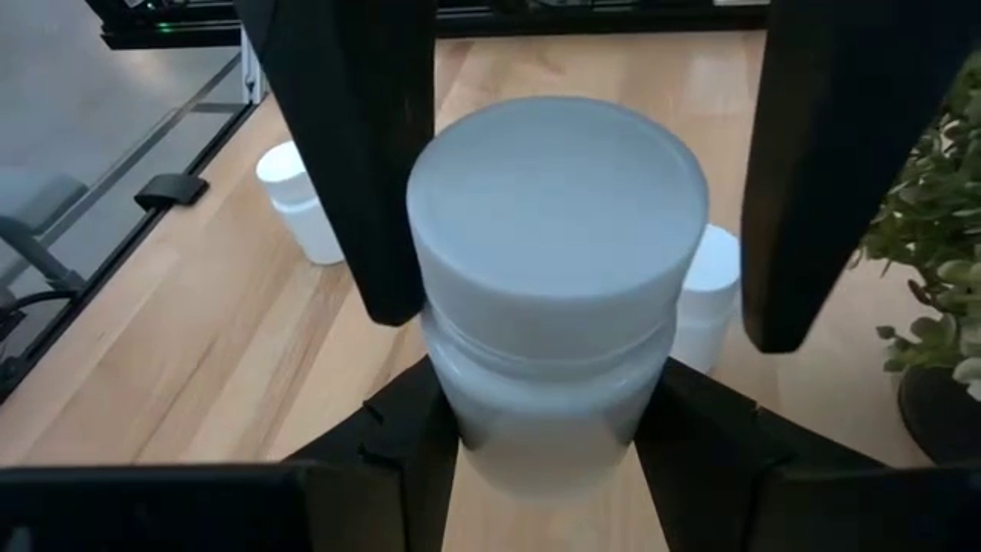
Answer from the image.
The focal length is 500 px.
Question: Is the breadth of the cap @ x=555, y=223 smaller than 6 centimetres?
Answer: yes

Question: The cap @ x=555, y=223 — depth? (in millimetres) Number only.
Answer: 56

